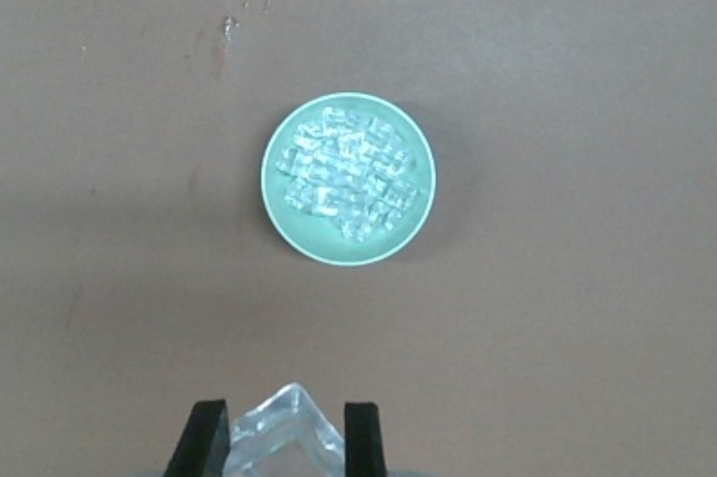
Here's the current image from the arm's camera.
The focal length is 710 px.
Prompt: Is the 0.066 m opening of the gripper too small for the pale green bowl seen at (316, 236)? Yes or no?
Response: yes

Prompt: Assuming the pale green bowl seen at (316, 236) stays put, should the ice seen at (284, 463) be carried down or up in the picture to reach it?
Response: up

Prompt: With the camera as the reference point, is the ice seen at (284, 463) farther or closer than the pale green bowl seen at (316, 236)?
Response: closer

